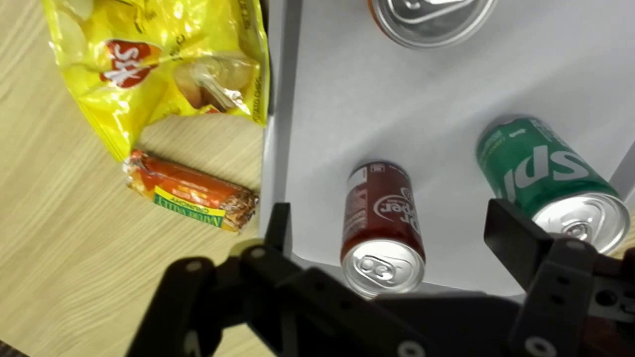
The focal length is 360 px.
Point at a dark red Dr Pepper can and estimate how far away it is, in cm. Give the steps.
Position in the image: (379, 212)
Edge pixels: (342, 234), (418, 222)
Apparent size = √((418 - 342)² + (234 - 222)²) = 77 px
Actual size ≈ 5.3 cm
Distance from the camera = focal length · actual size / apparent size = 360 · 5.3 / 77 = 24.8 cm
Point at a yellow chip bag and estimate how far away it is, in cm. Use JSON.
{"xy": [163, 64], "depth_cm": 25.9}
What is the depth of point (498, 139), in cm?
26.9
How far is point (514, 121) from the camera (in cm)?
27.6
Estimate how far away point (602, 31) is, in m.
0.246
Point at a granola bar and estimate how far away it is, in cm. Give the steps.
Position in the image: (191, 191)
Edge pixels: (123, 167), (252, 215)
Apparent size = √((252 - 123)² + (215 - 167)²) = 138 px
Actual size ≈ 12.4 cm
Distance from the camera = focal length · actual size / apparent size = 360 · 12.4 / 138 = 32.3 cm
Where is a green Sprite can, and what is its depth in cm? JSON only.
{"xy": [540, 163], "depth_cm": 22.4}
